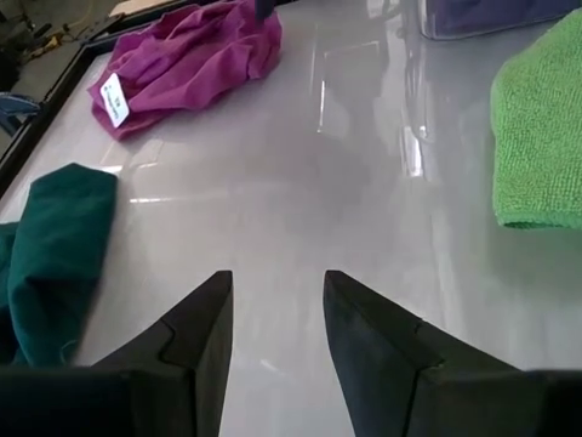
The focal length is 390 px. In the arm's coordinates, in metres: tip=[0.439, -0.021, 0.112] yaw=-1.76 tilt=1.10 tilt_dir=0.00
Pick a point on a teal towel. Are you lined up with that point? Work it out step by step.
Teal towel: pixel (11, 272)
Where the gripper would land if lowered vertically: (353, 410)
Error right in the image ≈ -0.195 m
Error up in the image ≈ 0.084 m
Image right, in the arm's axes = (cos(yaw), sin(yaw)) = (cos(-1.76), sin(-1.76)) = (-0.188, -0.982)
Image up, in the arm's axes = (-sin(yaw), cos(yaw)) = (0.982, -0.188)
Move = error right * image right + error up * image up = -0.195 * (-0.188, -0.982) + 0.084 * (0.982, -0.188) = (0.119, 0.176) m
Goal = tip + move = (0.439, -0.021) + (0.119, 0.176) = (0.558, 0.155) m
Length of the move = sqrt(0.119^2 + 0.176^2) = 0.212 m
Lined up (within 0.02 m)? 0.212 >= 0.02, so no
